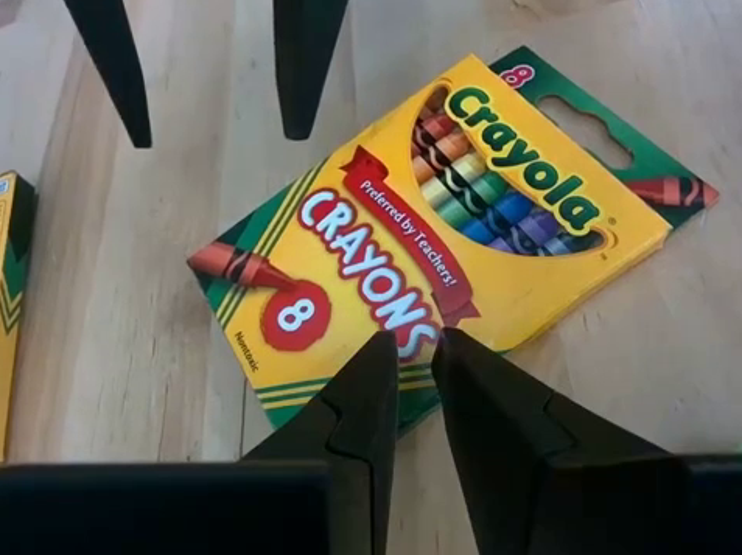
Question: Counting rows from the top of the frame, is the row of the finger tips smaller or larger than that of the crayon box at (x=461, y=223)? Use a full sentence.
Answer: The row number is larger for the finger tips.

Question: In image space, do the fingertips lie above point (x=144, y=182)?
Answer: No.

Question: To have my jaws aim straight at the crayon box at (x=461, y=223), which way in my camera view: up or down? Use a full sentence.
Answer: In the camera picture, the vertical way to aim at the crayon box at (x=461, y=223) is up.

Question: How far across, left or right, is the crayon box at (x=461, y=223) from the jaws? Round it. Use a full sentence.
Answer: Compared with the fingertips, the crayon box at (x=461, y=223) sits off to the side by 1cm right.

